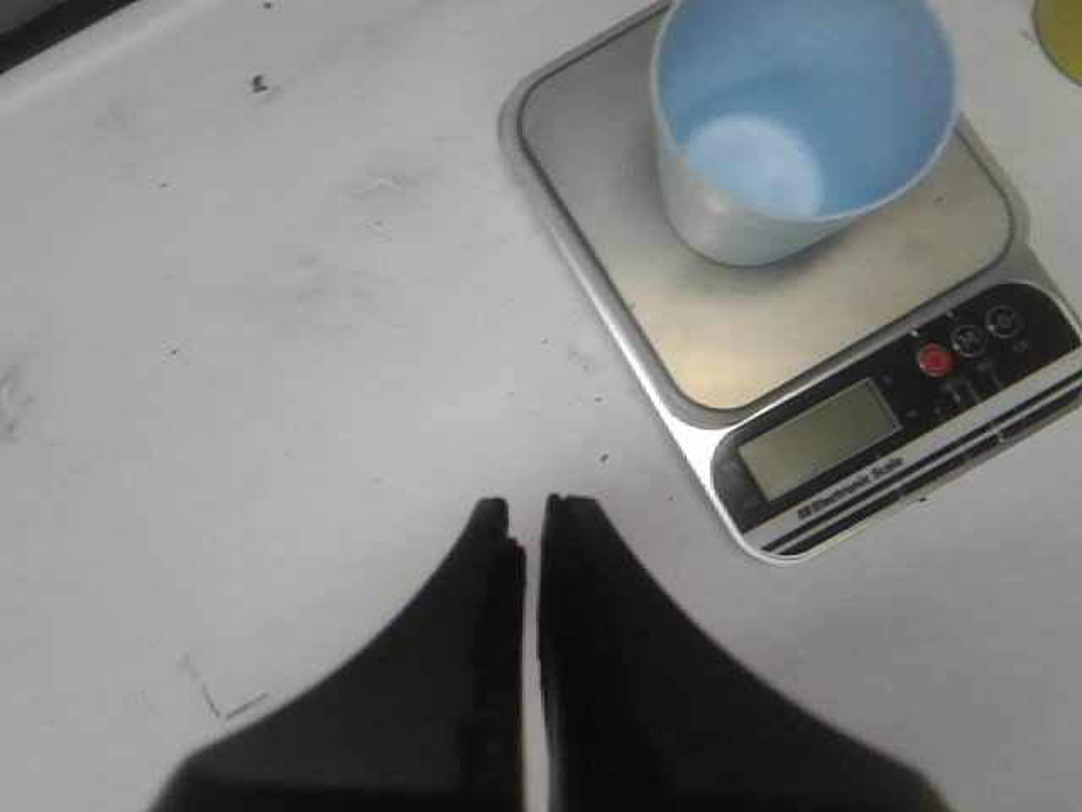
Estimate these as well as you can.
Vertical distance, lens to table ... 0.317 metres
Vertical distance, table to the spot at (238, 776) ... 0.257 metres
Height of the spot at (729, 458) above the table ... 0.022 metres
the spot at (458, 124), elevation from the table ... 0.000 metres
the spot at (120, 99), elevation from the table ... 0.000 metres
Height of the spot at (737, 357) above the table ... 0.036 metres
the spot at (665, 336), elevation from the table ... 0.037 metres
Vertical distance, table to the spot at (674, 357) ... 0.036 metres
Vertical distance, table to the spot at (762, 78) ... 0.064 metres
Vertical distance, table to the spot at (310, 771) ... 0.256 metres
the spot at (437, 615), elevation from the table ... 0.228 metres
